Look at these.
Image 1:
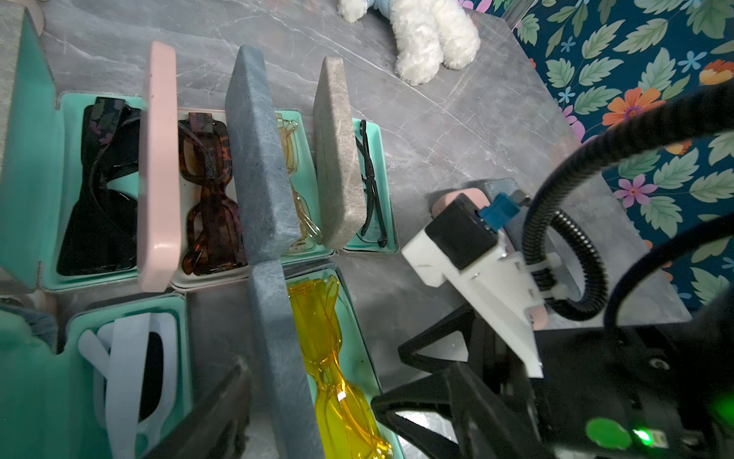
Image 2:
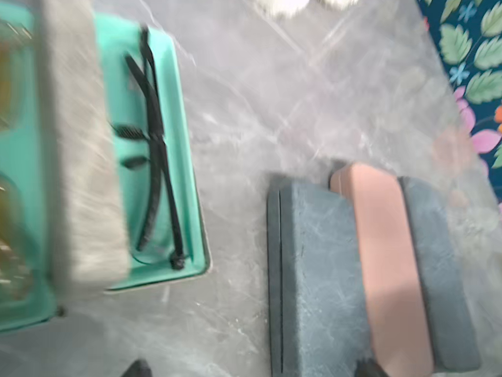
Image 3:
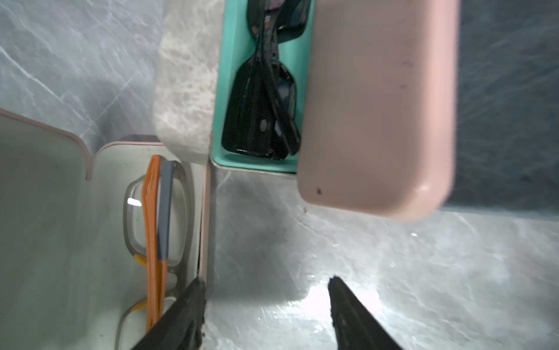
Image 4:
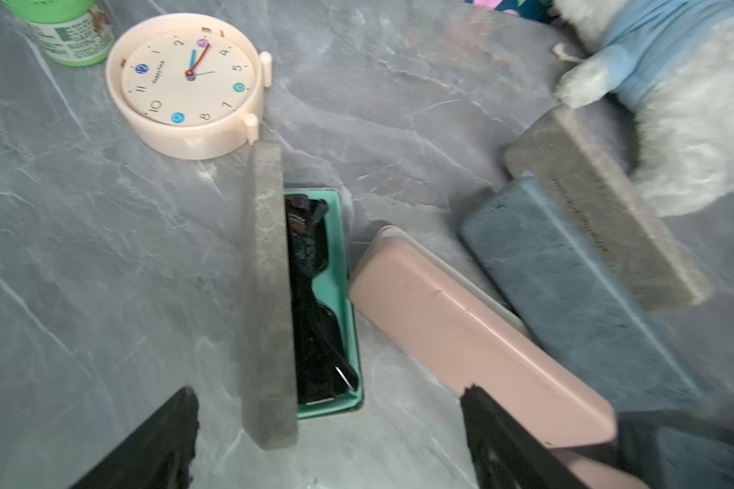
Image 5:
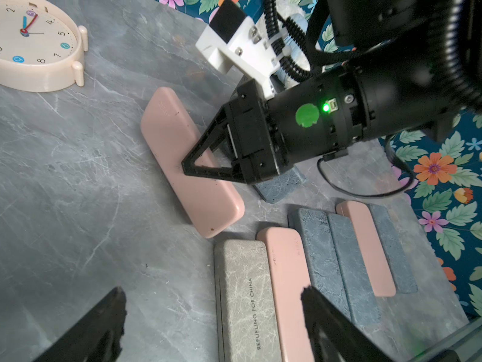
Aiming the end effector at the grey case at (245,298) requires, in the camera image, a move down.
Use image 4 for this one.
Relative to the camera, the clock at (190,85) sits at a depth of 256 mm.
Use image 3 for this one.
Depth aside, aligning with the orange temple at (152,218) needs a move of 69 mm left and 16 mm up.
